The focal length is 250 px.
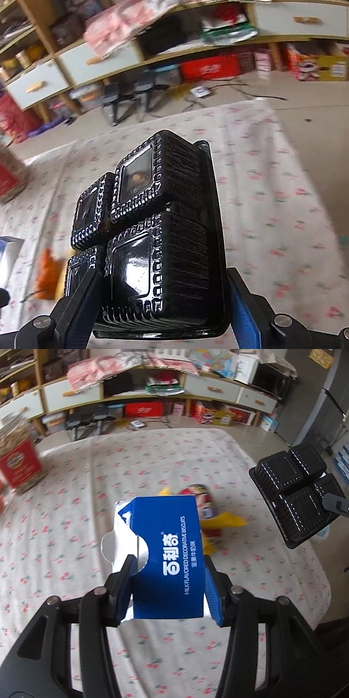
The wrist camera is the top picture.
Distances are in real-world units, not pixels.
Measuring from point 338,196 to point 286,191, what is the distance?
17.45 inches

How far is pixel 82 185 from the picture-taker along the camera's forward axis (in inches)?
15.73

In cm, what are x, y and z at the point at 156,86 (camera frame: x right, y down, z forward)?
(-7.9, -42.3, 113.0)

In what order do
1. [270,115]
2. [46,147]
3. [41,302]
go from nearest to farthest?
[41,302]
[270,115]
[46,147]

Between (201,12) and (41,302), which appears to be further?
(201,12)

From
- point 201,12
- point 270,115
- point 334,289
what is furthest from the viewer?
point 201,12

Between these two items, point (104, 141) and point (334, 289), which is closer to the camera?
point (334, 289)

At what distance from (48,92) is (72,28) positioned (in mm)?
368

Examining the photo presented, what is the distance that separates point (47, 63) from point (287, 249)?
1280mm

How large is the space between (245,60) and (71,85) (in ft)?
2.92

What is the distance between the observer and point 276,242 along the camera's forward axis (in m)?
0.25

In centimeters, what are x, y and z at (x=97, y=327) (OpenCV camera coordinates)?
(-4.1, 8.0, 10.9)

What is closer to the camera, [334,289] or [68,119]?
[334,289]

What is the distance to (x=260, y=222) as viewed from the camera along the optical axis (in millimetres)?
267

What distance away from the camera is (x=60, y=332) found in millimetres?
63

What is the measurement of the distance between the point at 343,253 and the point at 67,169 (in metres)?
0.46

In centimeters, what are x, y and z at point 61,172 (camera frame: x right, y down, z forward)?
(-21.2, -0.7, 43.5)

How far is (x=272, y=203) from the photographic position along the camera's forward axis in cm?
28.1

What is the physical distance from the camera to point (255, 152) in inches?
13.46

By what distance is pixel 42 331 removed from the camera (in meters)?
0.06

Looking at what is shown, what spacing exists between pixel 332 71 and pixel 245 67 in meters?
0.44

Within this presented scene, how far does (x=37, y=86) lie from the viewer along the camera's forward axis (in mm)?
1127

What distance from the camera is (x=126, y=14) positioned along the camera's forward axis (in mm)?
954
